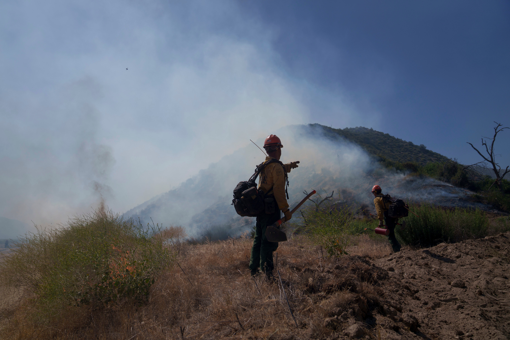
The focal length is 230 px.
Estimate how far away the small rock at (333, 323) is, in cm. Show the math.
Opposite edges: (323, 322), (340, 322)
Actual size ~ 13.8 cm
Size in the image = 340 - 323 = 17 px
Distance = focal length * actual size / size in the image = 230 * 13.8 / 17 = 186.7 cm
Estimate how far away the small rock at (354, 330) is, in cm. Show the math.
Opposite edges: (343, 331), (364, 331)
Actual size ~ 16.3 cm
Size in the image = 364 - 343 = 21 px
Distance = focal length * actual size / size in the image = 230 * 16.3 / 21 = 178.5 cm
